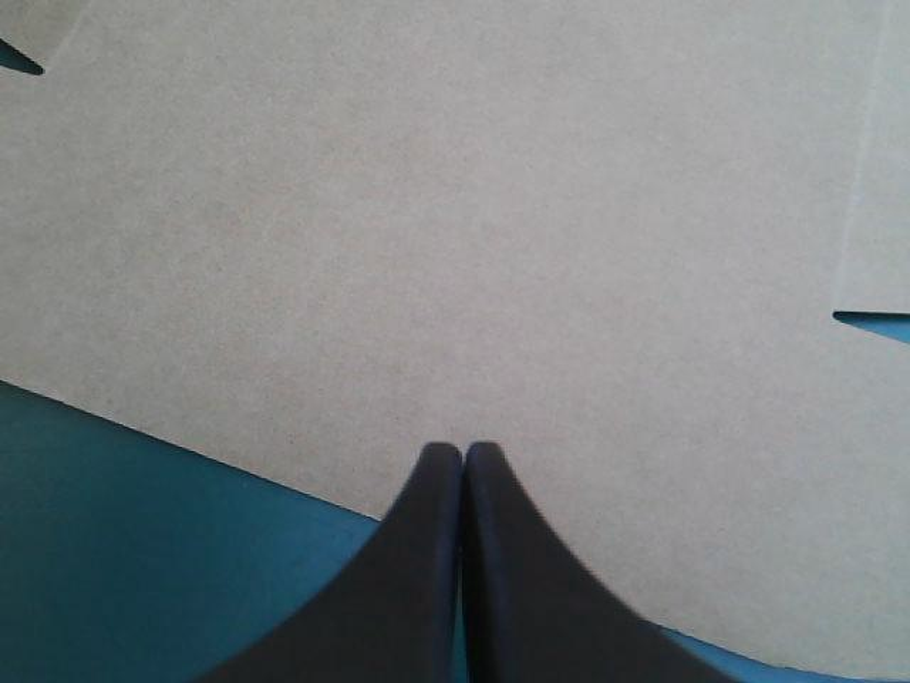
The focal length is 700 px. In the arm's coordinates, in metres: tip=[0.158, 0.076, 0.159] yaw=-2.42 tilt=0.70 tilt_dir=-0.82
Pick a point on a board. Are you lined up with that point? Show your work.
Board: pixel (455, 214)
Spot straight below the gripper: (460, 518)
Offset right in the picture ~ -0.003 m
Offset up in the picture ~ 0.093 m
Picture right, in the arm's axes = (cos(yaw), sin(yaw)) = (cos(-2.42), sin(-2.42)) = (-0.751, -0.661)
Picture up, in the arm's axes = (-sin(yaw), cos(yaw)) = (0.661, -0.751)
Move = offset right * picture right + offset up * picture up = -0.003 * (-0.751, -0.661) + 0.093 * (0.661, -0.751) = (0.064, -0.068) m
New position = tip + move = (0.158, 0.076) + (0.064, -0.068) = (0.222, 0.008) m
Distance to move = sqrt(0.064**2 + (-0.068)**2) = 0.093 m
Lined up (within 0.02 m)? 0.093 >= 0.02, so no
